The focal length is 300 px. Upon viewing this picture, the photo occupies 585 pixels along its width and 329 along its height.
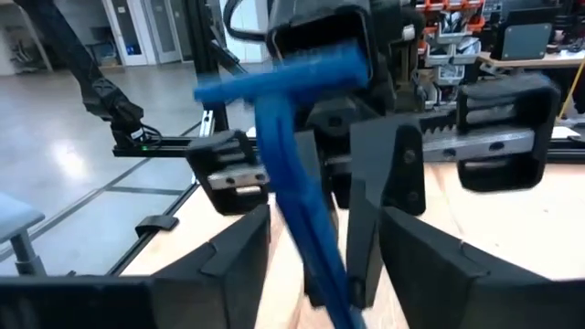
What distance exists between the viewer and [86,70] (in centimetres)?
61.4

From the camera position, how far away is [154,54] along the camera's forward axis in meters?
5.133

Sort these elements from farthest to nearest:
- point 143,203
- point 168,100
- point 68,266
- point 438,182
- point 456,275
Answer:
point 168,100 → point 143,203 → point 68,266 → point 438,182 → point 456,275

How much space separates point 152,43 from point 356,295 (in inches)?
234.57

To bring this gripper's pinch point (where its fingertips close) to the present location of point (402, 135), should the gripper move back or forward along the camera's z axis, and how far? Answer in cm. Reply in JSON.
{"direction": "forward", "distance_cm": 2.6}

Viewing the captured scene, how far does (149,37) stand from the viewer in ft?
16.487

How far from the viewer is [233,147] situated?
17.5 cm

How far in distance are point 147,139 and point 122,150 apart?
0.193 feet

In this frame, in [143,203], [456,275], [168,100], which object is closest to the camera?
[456,275]

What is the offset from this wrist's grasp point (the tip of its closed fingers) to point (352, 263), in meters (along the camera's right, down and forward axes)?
(0.011, 0.018, 0.001)

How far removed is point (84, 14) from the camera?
185.22 inches

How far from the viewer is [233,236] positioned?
0.257ft

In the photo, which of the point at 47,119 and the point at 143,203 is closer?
the point at 143,203

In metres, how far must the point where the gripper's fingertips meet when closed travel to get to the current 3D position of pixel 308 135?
0.056

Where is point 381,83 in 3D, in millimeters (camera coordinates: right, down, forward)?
(50, -47, 168)

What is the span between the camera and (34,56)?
4754 mm

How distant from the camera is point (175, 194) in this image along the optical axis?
2105 mm

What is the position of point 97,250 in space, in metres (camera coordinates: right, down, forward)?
(-1.086, 0.467, 1.615)

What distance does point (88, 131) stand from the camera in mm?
3505

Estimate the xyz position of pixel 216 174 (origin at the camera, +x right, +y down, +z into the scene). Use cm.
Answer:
(-4.9, 0.5, 18.4)

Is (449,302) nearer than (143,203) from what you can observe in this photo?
Yes

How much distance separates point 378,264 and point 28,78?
6.643m

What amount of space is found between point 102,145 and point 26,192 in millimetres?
905

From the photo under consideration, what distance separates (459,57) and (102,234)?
8.056 ft

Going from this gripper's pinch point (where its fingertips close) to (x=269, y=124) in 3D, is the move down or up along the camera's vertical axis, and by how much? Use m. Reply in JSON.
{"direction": "up", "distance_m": 0.029}

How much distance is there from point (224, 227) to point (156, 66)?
579.6 centimetres

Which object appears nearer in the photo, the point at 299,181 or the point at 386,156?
the point at 299,181
